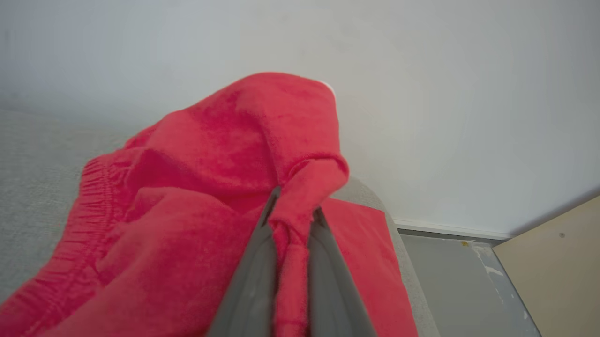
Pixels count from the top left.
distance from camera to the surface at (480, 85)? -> roughly 13.2 in
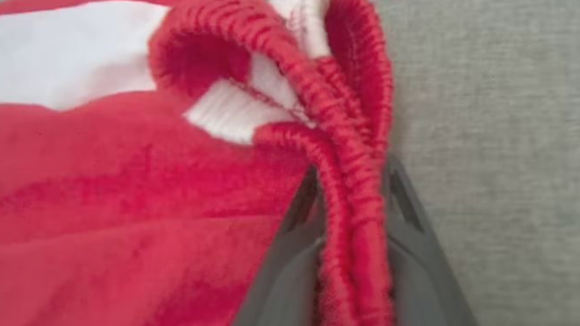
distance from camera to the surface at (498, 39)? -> roughly 4.7 in
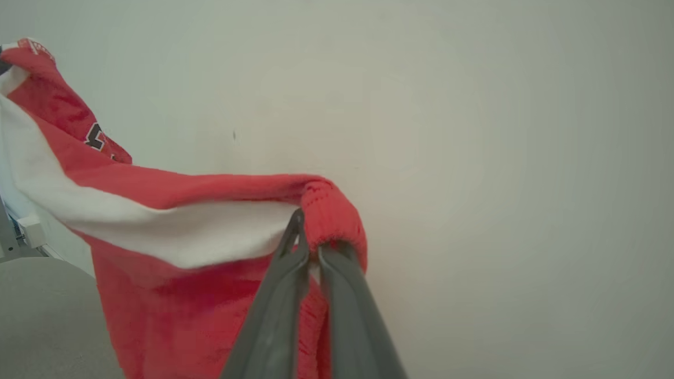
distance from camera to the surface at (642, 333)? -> roughly 8.0 in
